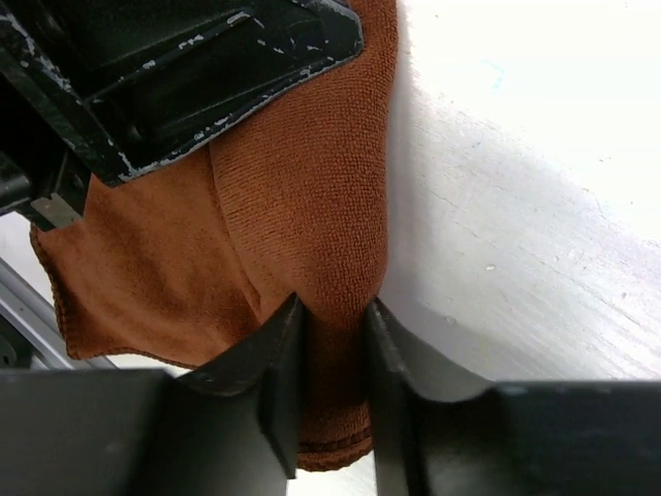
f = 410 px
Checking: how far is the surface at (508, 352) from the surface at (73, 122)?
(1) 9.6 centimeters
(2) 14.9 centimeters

2

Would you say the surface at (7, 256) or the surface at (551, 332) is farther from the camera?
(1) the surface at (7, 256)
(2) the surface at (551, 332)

1

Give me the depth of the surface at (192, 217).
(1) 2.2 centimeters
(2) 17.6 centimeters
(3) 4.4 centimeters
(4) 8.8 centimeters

2

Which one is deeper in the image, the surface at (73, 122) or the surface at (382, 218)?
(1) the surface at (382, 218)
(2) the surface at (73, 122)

1

